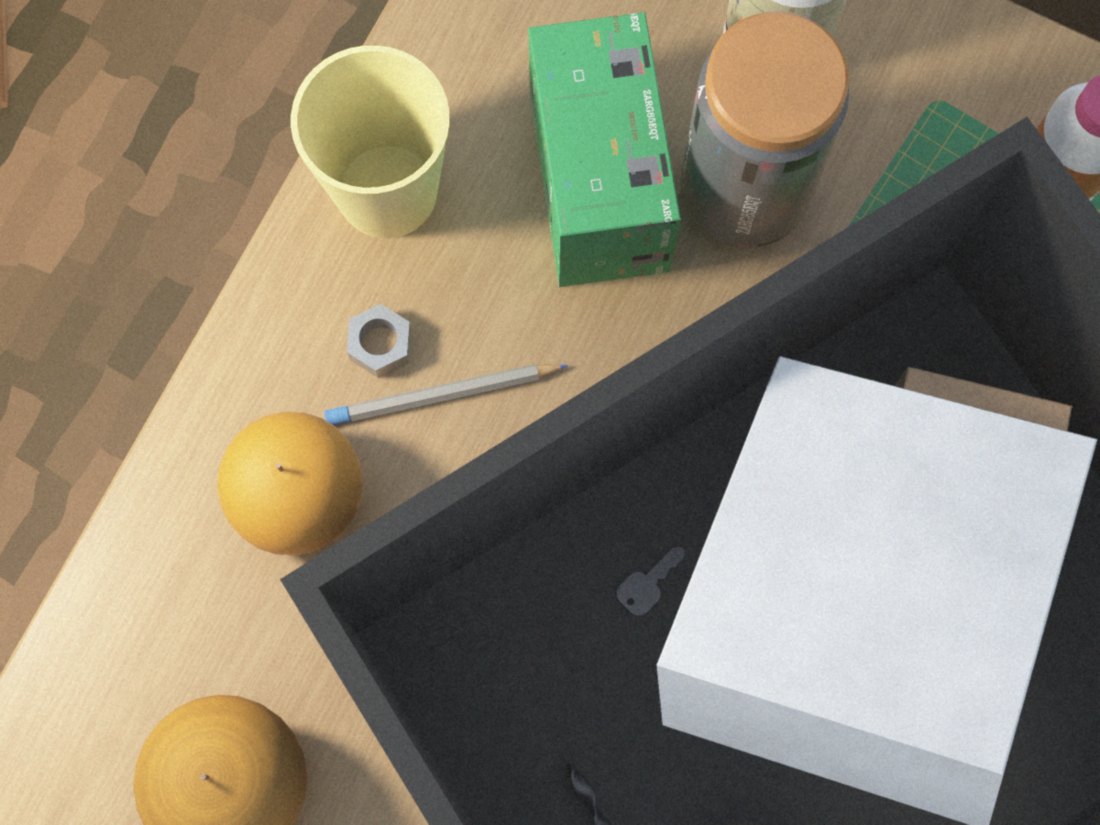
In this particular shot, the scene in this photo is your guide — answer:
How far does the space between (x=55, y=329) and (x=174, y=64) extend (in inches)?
12.00

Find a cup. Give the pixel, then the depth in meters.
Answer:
[374, 137], 1.018 meters

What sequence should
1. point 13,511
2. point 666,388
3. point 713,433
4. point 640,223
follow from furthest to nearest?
point 13,511 > point 713,433 > point 640,223 > point 666,388

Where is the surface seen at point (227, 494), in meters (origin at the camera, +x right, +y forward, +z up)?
(-0.162, 0.930, -0.041)

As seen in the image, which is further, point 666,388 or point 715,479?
point 715,479

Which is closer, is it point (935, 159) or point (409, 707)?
point (409, 707)

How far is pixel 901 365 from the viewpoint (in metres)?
0.999

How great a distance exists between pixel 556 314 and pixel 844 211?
0.170 m

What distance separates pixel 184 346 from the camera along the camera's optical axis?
1850 millimetres

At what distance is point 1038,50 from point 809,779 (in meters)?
0.429

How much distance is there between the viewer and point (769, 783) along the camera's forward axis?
37.29 inches

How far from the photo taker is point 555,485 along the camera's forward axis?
91.8 cm

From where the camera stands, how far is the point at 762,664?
77.3 cm

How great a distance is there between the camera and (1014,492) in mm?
807

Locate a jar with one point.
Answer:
[763,127]

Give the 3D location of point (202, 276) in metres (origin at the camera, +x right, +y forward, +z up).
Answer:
(-0.351, 1.868, 0.137)

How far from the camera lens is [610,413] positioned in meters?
0.839

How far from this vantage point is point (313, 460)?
0.924 meters

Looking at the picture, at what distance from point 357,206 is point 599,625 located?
25.0 centimetres
